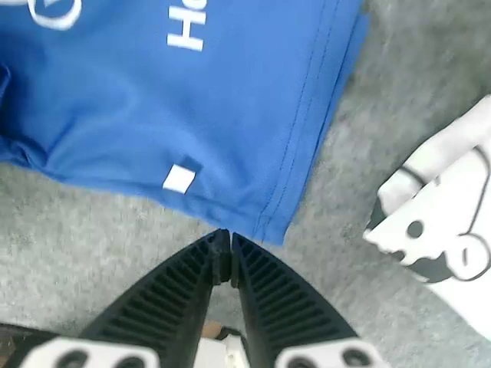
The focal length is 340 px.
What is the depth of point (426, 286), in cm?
25.5
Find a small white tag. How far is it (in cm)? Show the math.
Position in the image: (179, 178)
Opposite edges: (173, 190), (185, 167)
Size in the image = sqrt((185 - 173)**2 + (190 - 167)**2) = 26 px
Actual size ~ 1.6 cm
Distance = focal length * actual size / size in the image = 340 * 1.6 / 26 = 20.9 cm
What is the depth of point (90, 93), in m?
0.200
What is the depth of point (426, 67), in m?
0.195
